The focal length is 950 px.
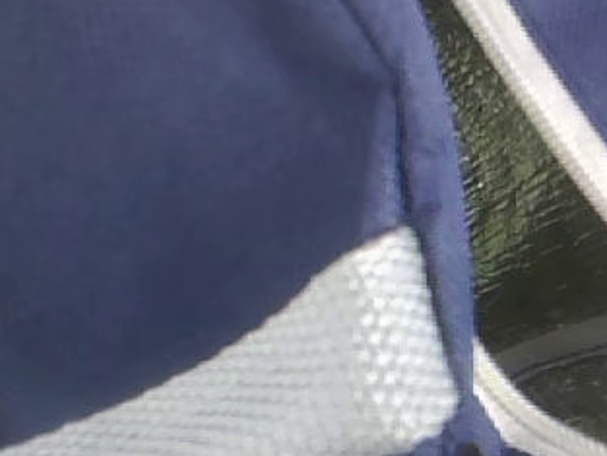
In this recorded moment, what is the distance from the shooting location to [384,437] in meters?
0.099

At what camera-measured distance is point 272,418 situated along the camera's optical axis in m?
0.104

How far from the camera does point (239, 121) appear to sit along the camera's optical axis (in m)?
0.110

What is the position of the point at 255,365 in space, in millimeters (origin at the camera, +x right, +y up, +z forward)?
(-5, -15, 107)

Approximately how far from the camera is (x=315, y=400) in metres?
0.102

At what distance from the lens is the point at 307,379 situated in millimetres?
103

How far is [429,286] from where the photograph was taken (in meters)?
0.103

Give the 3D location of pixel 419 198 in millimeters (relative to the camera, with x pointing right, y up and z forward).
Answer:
(12, 3, 102)

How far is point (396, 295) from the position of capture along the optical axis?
100mm

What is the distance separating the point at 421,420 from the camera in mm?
99

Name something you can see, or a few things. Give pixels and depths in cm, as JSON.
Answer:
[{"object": "grey webbing handle", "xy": [127, 449], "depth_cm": 11.4}]
